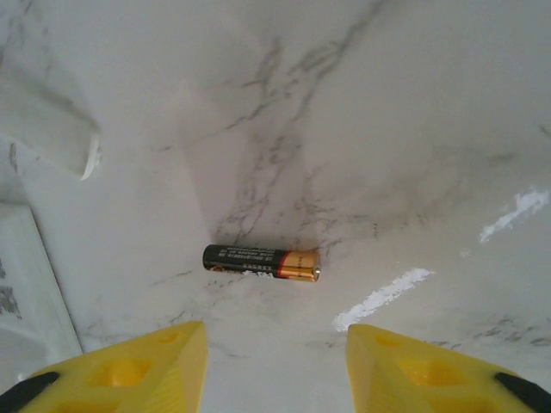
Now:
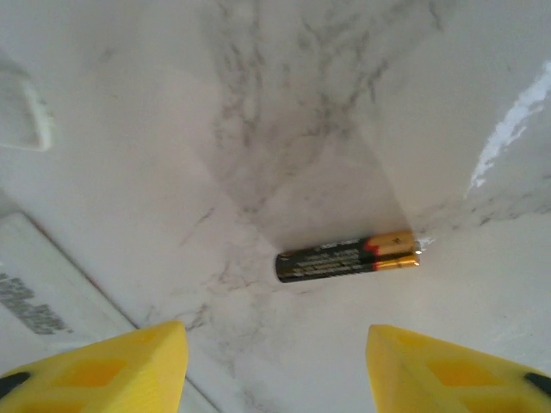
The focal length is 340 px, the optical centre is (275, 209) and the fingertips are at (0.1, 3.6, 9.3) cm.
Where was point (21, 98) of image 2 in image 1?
[86, 143]
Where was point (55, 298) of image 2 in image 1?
[22, 287]
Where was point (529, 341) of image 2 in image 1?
out of view
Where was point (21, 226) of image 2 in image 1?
[24, 218]
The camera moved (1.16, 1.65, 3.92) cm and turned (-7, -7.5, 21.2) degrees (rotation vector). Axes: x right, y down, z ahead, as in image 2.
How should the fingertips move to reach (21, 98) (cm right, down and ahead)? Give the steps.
Match in image 1: (86, 143)
Lens distortion: small
Corrected for the turn = (86, 143) rotated by (7, 7.5, -21.2) degrees = (119, 168)
Shift in x = 119 - 21 = 98 px
Pixels from centre = 119 - 275 = -156 px
Depth = (focal length × move right - pixels from centre × move ahead) / shift = (340 × 1.16 - (-156) × 3.92) / 98 = (394.4 - (-611.52)) / 98 = 1005.92 / 98 = 10.3 cm
Right of the camera = (x - centre x) × depth / focal length = (21 - 275) × 10.3 / 340 = -7.7 cm
Down from the camera = (y - centre y) × depth / focal length = (98 - 209) × 10.3 / 340 = -3.4 cm
From the fingertips = (right, down, depth) - fingertips = (-7.7, -3.4, 10.3) - (0.1, 3.6, 9.3) = (-7.8, -7.0, 1.0) cm
Would the fingertips close on that exact spot? no
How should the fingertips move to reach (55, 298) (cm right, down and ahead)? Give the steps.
Match in image 1: (22, 287)
Lens distortion: small
Corrected for the turn = (22, 287) rotated by (7, 7.5, -21.2) degrees = (123, 310)
Shift in x = 123 - 55 = 68 px
Pixels from centre = 123 - 275 = -152 px
Depth = (focal length × move right - pixels from centre × move ahead) / shift = (340 × 1.16 - (-152) × 3.92) / 68 = (394.4 - (-595.84)) / 68 = 990.24 / 68 = 14.6 cm
Right of the camera ≈ -9.6 cm
Down from the camera ≈ 3.9 cm
From the fingertips = (right, down, depth) - fingertips = (-9.6, 3.9, 14.6) - (0.1, 3.6, 9.3) = (-9.7, 0.3, 5.3) cm
Would the fingertips close on that exact spot? no
